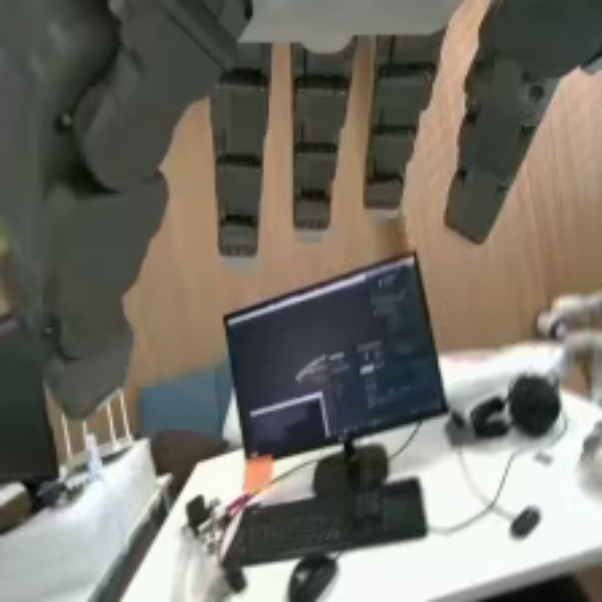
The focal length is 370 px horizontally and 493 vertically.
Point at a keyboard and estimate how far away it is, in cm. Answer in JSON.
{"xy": [391, 511], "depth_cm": 78.3}
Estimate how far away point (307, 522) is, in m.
0.833
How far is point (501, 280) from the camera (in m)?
2.465
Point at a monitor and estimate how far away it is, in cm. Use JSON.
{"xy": [353, 356], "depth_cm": 96.8}
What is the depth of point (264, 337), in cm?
100.8
